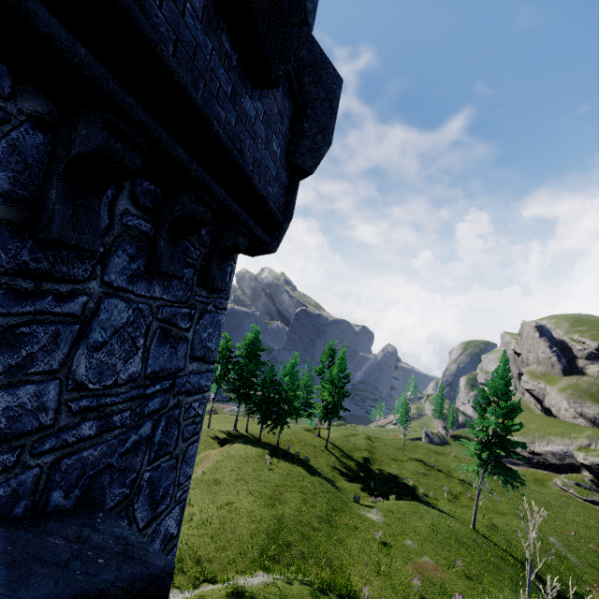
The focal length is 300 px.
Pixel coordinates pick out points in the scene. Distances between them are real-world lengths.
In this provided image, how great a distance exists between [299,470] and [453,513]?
50.1 ft

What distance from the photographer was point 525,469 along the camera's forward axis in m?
47.6

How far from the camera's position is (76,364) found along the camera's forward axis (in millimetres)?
2266

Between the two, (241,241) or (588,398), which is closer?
(241,241)

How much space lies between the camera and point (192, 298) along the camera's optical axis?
3615 millimetres

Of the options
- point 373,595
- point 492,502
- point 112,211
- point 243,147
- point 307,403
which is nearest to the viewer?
point 112,211

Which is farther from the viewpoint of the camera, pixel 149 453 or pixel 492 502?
pixel 492 502

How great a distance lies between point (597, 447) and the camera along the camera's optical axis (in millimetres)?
42938

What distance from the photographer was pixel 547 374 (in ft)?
218

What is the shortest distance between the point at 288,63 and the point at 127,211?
2206mm

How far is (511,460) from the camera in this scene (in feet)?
163

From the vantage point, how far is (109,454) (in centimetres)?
276

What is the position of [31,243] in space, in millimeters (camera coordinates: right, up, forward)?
(-1639, 340, 1831)

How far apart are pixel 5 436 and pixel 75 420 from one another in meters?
0.48

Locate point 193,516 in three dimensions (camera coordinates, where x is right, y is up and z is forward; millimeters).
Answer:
(-6484, -13225, 18281)

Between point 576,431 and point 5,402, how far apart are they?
66823 millimetres

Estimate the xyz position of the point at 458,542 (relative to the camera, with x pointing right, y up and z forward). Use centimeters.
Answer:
(1198, -1833, 2261)

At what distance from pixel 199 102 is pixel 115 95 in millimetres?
694

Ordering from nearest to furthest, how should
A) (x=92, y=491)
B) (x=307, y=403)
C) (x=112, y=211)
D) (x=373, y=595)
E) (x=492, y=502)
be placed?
(x=112, y=211) → (x=92, y=491) → (x=373, y=595) → (x=492, y=502) → (x=307, y=403)

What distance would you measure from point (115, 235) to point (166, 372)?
65.0 inches

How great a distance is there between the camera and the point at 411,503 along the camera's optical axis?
27.4 metres

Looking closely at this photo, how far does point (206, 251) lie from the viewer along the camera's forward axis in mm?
3738

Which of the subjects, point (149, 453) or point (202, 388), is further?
point (202, 388)
